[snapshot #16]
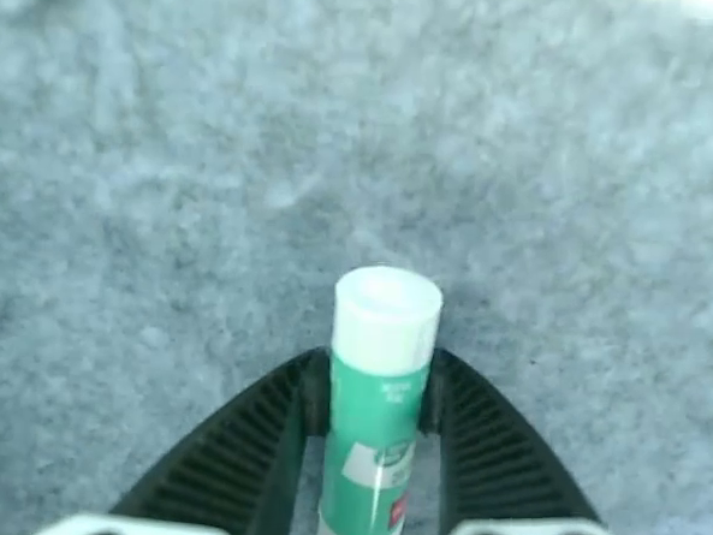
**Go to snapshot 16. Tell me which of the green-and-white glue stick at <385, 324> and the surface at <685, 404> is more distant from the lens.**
surface at <685, 404>

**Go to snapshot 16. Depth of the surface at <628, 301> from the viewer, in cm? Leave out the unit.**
10.9

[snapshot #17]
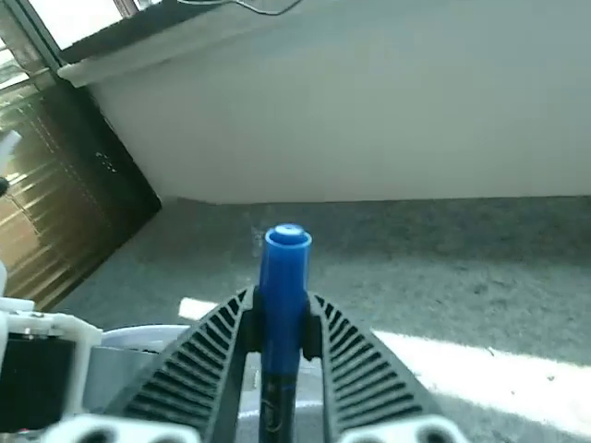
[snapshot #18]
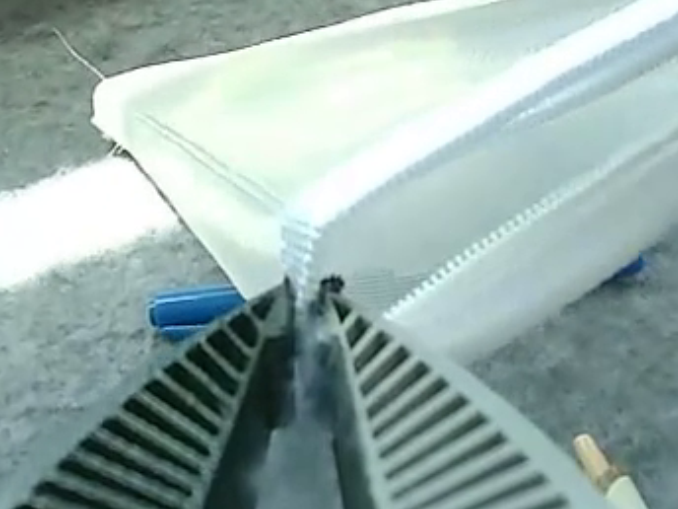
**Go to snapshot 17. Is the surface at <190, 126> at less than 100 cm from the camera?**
Yes.

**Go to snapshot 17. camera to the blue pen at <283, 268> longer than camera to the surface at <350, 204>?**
No.

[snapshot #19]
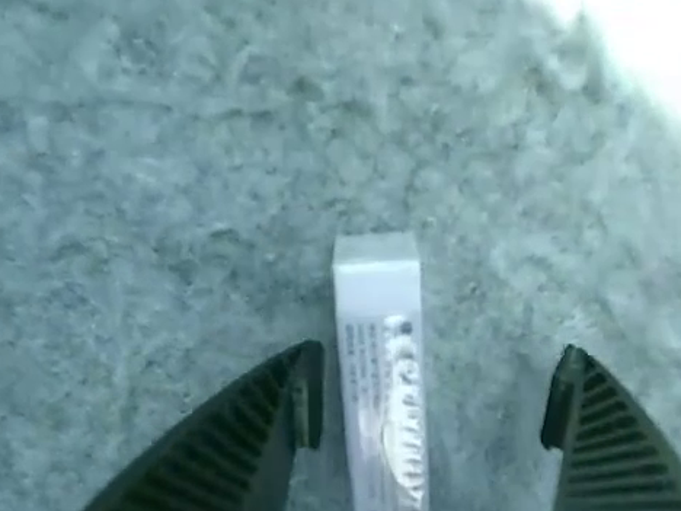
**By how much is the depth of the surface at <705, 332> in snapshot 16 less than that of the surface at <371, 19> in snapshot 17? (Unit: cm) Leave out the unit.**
28.9

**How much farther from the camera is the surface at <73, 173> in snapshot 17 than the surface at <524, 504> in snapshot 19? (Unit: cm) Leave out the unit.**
53.8

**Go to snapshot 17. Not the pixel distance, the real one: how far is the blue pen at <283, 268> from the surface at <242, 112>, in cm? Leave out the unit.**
47.2

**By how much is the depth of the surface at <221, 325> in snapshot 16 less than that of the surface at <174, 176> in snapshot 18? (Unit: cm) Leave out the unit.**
17.5

